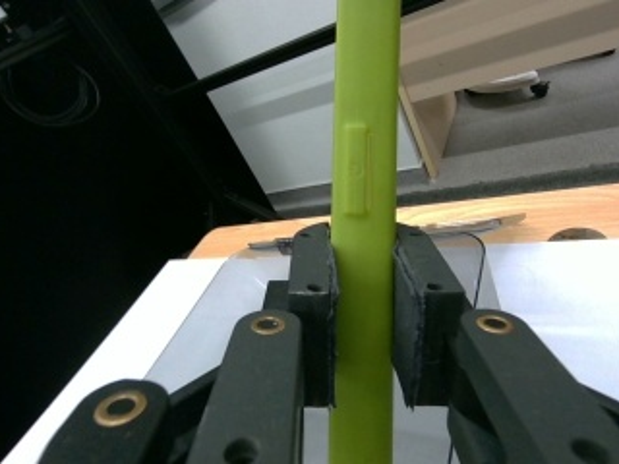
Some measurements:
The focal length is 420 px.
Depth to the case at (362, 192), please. ~94 mm
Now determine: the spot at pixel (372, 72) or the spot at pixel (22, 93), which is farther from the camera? the spot at pixel (22, 93)
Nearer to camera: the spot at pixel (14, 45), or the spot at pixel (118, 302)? the spot at pixel (14, 45)
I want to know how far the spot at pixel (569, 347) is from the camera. ~283 mm
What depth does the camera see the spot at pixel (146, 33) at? ~1313 mm
